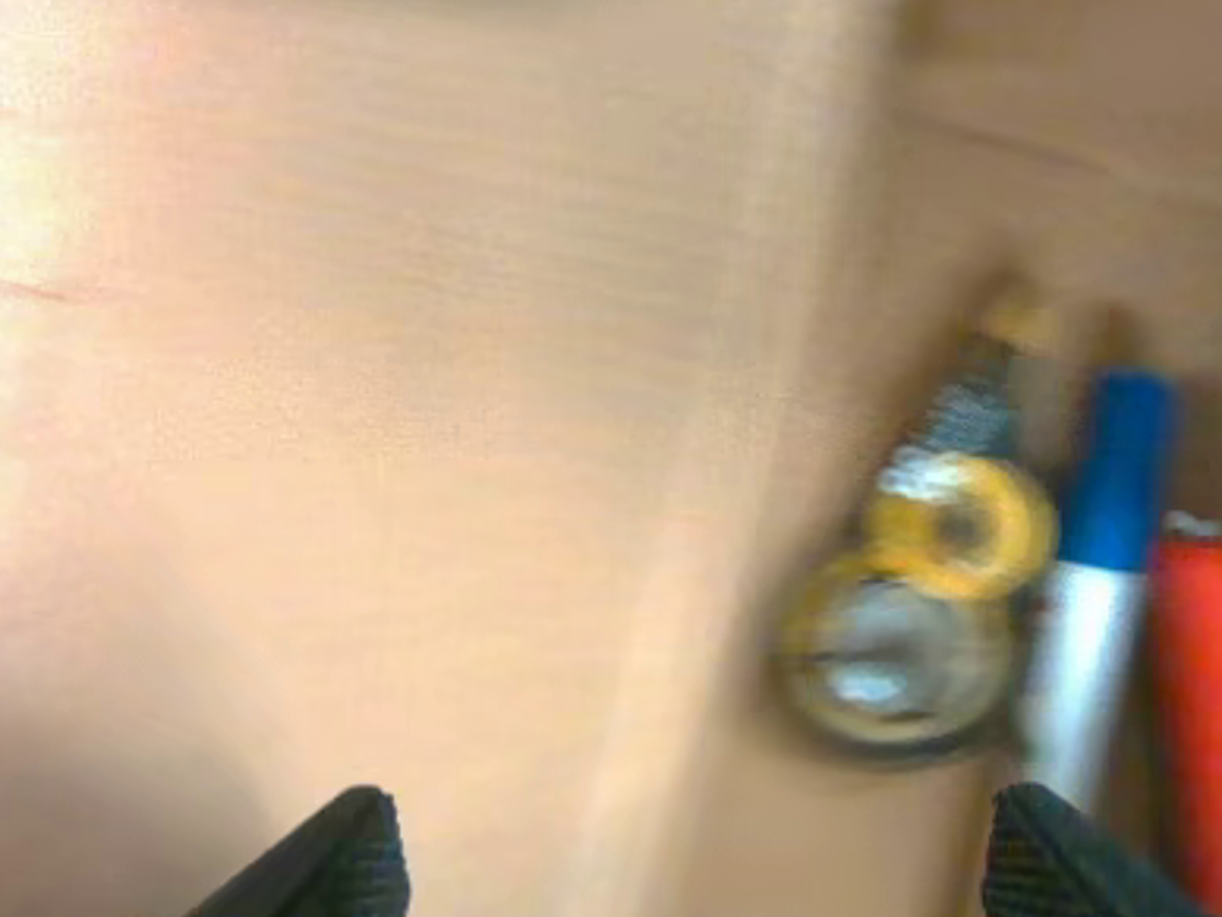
- the tape roll at column 962, row 518 width (real) (cm): 3.7
